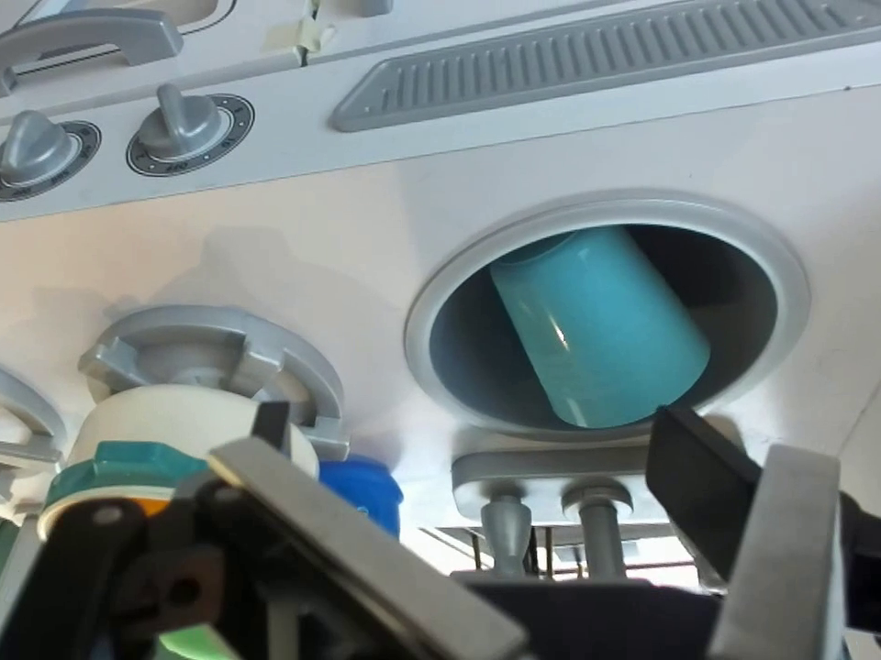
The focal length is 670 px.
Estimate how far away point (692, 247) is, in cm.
26.3
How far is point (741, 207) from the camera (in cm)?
23.1
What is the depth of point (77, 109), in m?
0.322
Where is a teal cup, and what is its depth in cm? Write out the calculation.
Position in the image: (613, 340)
Opposite edges: (529, 359), (669, 289)
Apparent size = sqrt((669 - 529)^2 + (359 - 289)^2) = 157 px
True size ≈ 6.5 cm
Depth = focal length * true size / apparent size = 670 * 6.5 / 157 = 27.7 cm
